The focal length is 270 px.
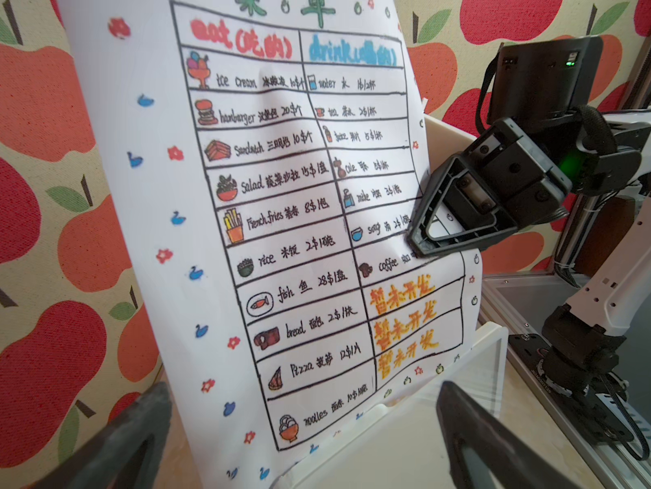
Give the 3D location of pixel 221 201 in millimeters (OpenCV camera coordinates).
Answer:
(-47, -18, 118)

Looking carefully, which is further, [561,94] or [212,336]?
[561,94]

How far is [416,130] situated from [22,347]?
45.6 centimetres

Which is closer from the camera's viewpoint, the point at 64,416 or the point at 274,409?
the point at 274,409

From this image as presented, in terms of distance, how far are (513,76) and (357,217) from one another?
6.90 inches

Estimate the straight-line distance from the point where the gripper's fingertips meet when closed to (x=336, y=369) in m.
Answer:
0.058

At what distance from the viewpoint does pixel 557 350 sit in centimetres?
52.1

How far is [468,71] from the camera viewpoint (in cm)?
56.6

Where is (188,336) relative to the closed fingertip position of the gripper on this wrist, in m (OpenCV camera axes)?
(-0.050, -0.013, 0.014)

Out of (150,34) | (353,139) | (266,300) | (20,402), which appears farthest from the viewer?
(20,402)

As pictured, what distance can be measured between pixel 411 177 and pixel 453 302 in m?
0.083

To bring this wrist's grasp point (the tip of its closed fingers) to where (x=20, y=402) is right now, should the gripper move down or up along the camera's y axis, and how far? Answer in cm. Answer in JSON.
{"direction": "down", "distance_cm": 11.6}

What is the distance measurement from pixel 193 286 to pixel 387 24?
0.180 metres

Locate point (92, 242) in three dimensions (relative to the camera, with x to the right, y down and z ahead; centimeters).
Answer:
(-36.0, -0.3, 39.3)

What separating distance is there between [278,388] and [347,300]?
5.5 cm

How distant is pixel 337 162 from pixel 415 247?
0.067m

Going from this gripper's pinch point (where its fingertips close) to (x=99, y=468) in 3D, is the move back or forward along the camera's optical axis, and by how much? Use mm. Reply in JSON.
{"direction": "back", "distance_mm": 35}

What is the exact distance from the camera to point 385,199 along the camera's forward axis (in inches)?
6.70

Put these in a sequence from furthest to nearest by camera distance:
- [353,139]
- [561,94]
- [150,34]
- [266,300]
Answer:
[561,94]
[353,139]
[266,300]
[150,34]

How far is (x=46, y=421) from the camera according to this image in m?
0.307

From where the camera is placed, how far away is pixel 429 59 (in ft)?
1.794

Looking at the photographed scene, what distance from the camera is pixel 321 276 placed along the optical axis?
0.146 meters

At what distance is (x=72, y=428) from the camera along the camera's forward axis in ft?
1.116

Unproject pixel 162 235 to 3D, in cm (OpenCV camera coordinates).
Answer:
(-6.5, -0.3, 10.3)

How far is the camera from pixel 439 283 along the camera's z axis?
0.588 ft

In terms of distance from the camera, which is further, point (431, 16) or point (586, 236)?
point (586, 236)

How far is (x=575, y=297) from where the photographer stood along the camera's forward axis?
0.486m
